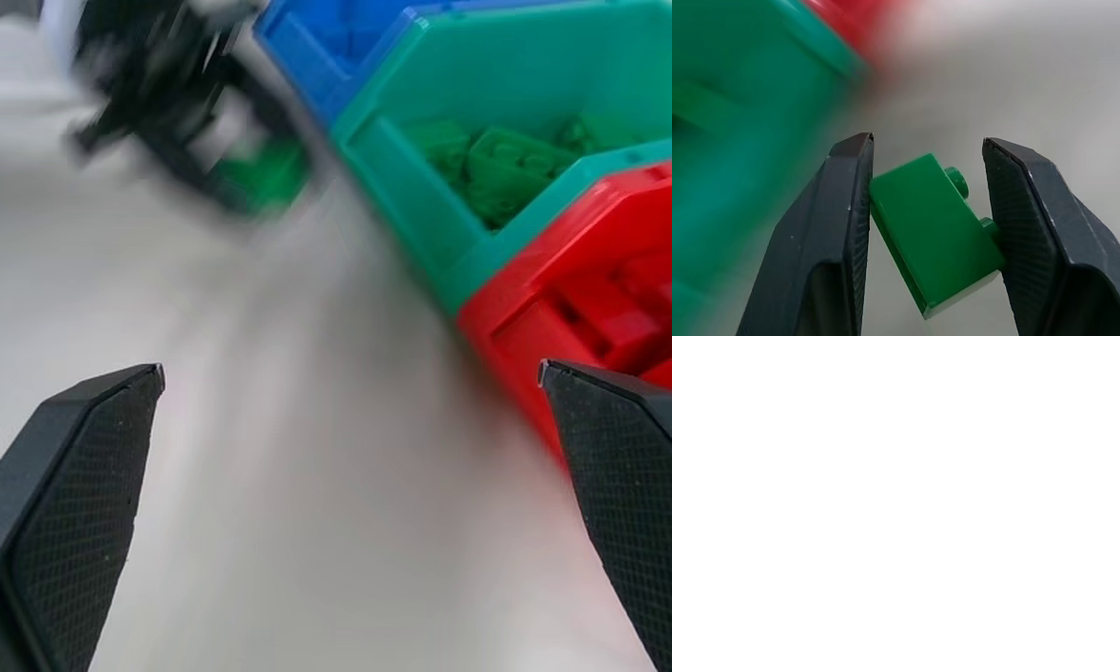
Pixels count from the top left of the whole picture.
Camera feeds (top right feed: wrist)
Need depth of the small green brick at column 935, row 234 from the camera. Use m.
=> About 0.09m from the camera.
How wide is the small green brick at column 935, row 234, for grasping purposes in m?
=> About 0.02m, judging by the image.
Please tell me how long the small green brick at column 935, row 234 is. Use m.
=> Best guess, 0.03m.
